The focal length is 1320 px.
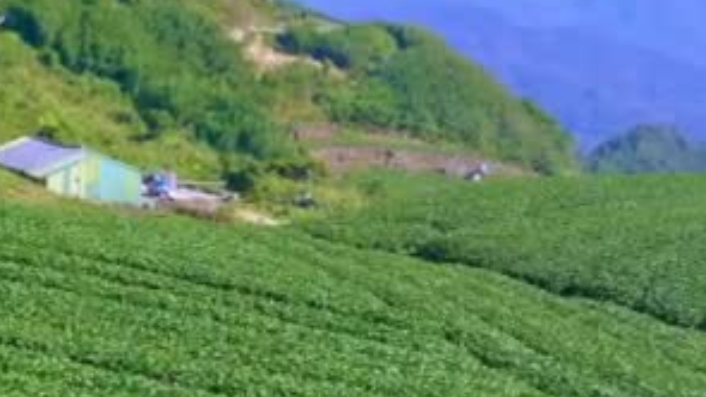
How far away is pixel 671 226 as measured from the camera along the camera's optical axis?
44647mm

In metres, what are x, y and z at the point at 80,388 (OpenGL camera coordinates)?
(-4.71, -3.28, -22.37)

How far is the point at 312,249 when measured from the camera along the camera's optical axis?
126ft

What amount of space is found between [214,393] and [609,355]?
1081 centimetres

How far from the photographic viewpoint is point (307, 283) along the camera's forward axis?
1275 inches

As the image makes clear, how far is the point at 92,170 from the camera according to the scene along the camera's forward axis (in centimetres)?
7766

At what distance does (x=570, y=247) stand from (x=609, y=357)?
481 inches

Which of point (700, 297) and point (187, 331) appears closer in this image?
point (187, 331)

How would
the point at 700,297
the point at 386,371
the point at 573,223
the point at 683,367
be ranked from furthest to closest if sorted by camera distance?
the point at 573,223, the point at 700,297, the point at 683,367, the point at 386,371

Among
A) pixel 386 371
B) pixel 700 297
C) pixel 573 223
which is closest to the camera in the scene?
pixel 386 371

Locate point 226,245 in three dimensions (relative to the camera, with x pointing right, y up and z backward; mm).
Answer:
(-3458, -1269, -35759)

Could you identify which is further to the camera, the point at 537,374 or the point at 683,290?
the point at 683,290

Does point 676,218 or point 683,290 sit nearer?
point 683,290

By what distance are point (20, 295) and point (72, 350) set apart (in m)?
3.98

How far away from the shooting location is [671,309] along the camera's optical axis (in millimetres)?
37352

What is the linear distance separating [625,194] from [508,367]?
23.6 meters

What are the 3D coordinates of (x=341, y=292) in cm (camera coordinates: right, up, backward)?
(-30, -230, -3209)

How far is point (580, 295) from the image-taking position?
1529 inches

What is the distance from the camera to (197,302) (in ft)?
96.9

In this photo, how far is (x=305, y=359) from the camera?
26.2 metres

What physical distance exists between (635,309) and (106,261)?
15.3 metres

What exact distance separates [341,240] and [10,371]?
22.9m

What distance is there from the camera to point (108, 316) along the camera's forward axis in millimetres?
27568
